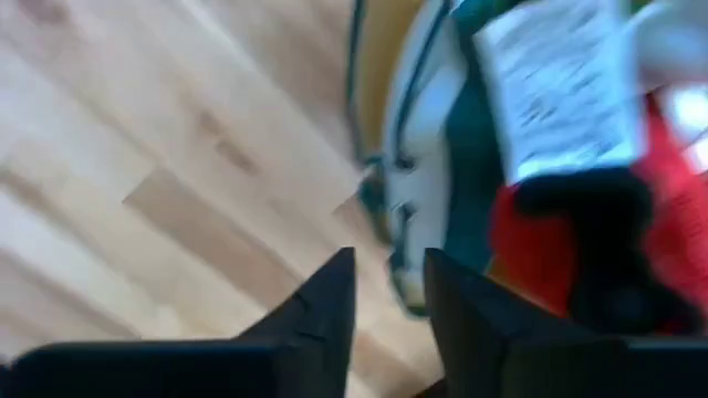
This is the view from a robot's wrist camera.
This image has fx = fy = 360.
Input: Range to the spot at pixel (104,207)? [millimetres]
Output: 242 mm
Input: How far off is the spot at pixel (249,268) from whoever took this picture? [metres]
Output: 0.276 m
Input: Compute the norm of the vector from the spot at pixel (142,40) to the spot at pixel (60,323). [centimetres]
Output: 23.1 cm
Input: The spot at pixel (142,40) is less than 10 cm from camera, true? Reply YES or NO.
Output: NO
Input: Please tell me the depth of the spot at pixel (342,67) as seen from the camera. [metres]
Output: 0.222 m
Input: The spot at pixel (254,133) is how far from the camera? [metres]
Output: 0.233 m
